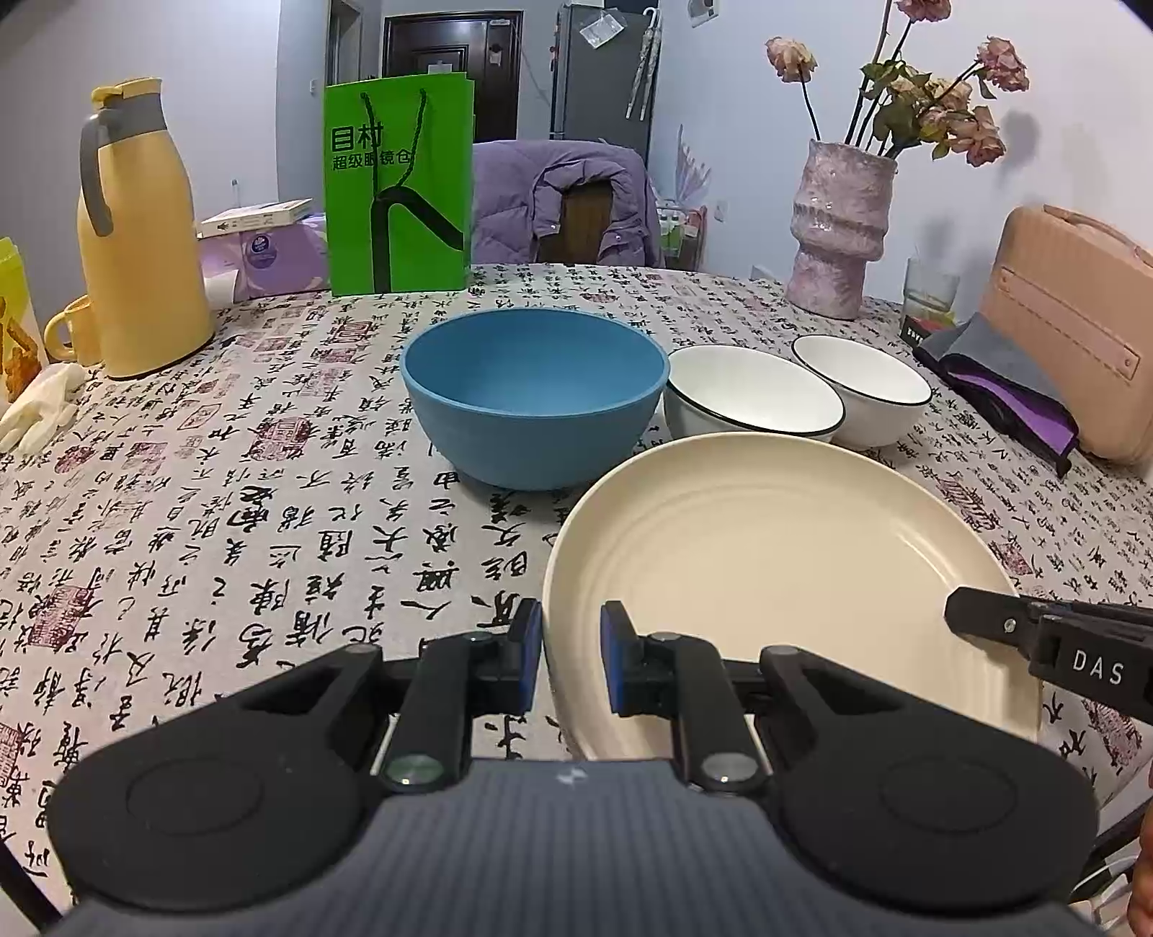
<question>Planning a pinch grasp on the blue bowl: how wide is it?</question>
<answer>About 12.2 centimetres</answer>
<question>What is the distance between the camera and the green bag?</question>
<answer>About 50.6 centimetres</answer>
